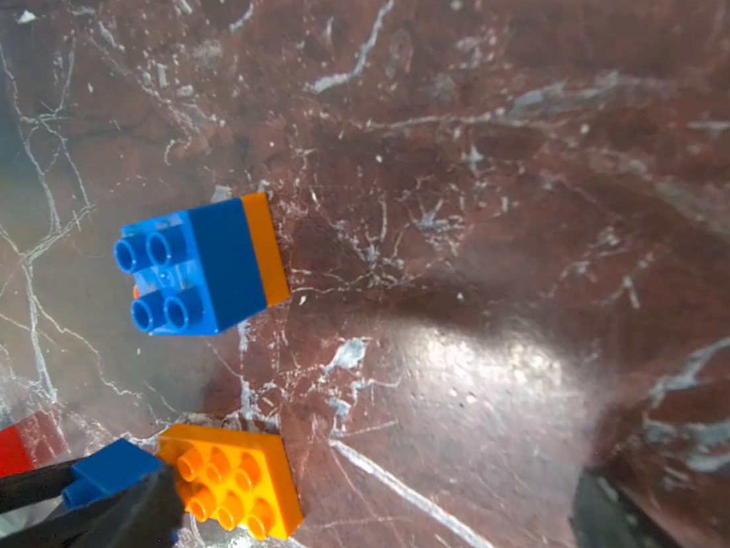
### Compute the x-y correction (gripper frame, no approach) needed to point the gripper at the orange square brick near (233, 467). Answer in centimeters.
Left: 5.0 centimeters, down: 5.1 centimeters

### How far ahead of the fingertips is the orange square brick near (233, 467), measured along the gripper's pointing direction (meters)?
0.046 meters

